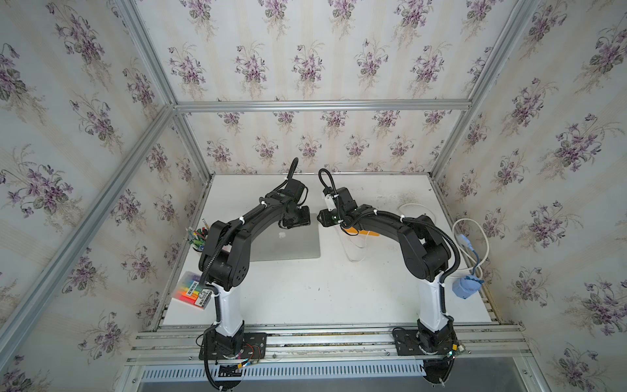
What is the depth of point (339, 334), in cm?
77.3
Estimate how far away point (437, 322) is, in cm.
62.1
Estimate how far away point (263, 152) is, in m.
1.163
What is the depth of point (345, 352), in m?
0.731
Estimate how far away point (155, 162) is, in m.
0.870
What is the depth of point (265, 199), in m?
0.674
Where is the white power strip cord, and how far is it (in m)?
(487, 248), 0.908 m
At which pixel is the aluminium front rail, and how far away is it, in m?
(480, 343), 0.762 m
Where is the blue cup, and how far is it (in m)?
(464, 287), 0.803 m
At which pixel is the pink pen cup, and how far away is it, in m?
(196, 237), 0.854 m
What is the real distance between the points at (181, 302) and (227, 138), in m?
0.693
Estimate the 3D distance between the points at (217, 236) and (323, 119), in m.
0.730
